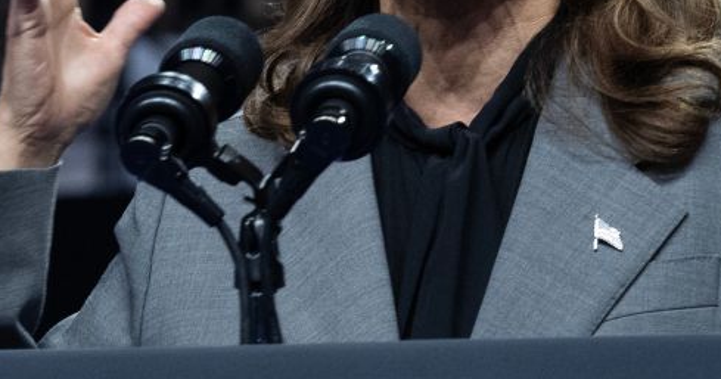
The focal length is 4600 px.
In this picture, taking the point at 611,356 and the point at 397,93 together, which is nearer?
the point at 611,356

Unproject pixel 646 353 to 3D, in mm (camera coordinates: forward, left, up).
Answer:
(2512, -156, -89)

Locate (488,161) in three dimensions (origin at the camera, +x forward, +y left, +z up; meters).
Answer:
(3.91, -0.11, 0.02)

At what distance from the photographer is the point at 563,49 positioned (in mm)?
4014

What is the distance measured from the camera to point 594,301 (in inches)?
137

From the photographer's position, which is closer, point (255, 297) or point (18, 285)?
point (255, 297)

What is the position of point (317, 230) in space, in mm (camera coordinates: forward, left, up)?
(3675, 34, -33)

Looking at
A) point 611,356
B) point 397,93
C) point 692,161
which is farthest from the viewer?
point 692,161

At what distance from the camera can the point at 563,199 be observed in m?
3.60

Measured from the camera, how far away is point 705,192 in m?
3.68

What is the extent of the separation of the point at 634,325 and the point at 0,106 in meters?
0.52

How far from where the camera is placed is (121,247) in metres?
3.97

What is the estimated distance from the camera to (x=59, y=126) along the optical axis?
356cm

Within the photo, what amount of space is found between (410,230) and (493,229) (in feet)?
0.23

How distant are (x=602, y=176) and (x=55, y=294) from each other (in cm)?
557

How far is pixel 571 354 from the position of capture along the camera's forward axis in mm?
2511

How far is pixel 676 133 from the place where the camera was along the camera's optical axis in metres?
3.75

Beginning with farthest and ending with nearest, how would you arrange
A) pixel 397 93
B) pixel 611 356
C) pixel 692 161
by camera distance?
pixel 692 161 → pixel 397 93 → pixel 611 356

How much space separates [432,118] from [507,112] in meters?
0.11

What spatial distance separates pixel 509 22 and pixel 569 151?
1.37 feet

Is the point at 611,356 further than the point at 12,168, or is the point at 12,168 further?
the point at 12,168

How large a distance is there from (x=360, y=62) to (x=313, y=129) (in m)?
0.10

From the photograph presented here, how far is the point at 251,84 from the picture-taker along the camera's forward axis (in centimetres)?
316
